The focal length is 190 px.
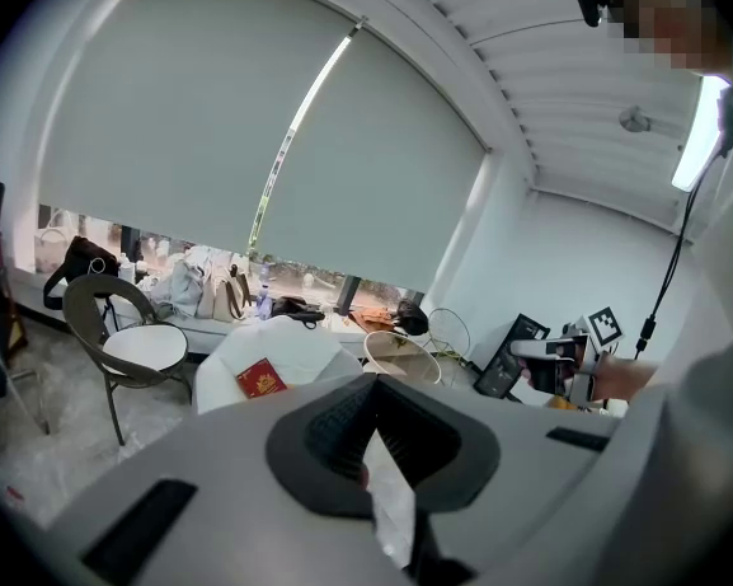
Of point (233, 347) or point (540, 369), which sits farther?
point (233, 347)

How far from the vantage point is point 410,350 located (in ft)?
5.298

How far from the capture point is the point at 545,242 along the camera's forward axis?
1.858m

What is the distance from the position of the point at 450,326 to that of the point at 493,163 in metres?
1.961

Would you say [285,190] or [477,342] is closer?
[285,190]

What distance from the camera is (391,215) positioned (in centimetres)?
143.7

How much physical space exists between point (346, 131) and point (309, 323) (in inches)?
48.16

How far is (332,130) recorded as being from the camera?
954 mm

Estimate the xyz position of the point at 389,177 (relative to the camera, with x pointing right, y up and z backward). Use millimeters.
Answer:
(164, 862, -1279)

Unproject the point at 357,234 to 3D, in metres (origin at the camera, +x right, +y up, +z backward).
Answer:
(-0.068, 0.432, -1.375)

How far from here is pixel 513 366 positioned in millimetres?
1721

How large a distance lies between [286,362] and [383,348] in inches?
34.49

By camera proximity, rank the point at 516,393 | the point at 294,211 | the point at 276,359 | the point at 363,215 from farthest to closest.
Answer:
the point at 516,393
the point at 363,215
the point at 294,211
the point at 276,359

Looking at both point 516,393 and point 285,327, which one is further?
point 516,393

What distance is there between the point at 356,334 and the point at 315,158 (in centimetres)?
129.1

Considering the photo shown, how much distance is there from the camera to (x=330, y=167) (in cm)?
106.6

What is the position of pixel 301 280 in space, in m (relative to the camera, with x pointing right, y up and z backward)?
(-0.632, 0.121, -1.820)

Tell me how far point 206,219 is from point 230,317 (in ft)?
1.889

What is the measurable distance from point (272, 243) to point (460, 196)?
5.896 ft

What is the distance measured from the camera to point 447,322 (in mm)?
2140

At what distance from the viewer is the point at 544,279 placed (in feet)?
6.082

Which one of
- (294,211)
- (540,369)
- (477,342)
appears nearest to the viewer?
(540,369)

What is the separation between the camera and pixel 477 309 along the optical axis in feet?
8.157
